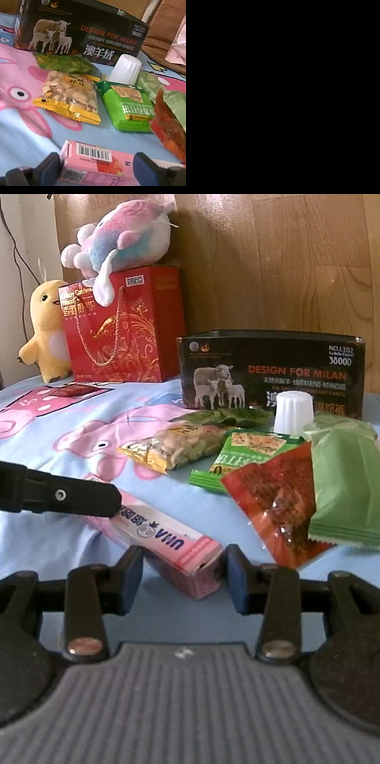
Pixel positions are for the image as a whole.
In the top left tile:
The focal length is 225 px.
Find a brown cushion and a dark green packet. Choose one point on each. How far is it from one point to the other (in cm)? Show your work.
Brown cushion: at (170, 19), depth ≈ 55.6 cm
Dark green packet: at (65, 61), depth ≈ 26.5 cm
Difference in the image plane ≈ 29.4 cm
Depth difference = 55.6 − 26.5 = 29.1 cm
Straight-line distance = √(difference in the image plane² + depth difference²) = √(29.4² + 29.1²) = 41.4 cm
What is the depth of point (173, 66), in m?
0.51
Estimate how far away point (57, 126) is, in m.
0.20
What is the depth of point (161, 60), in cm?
51.9
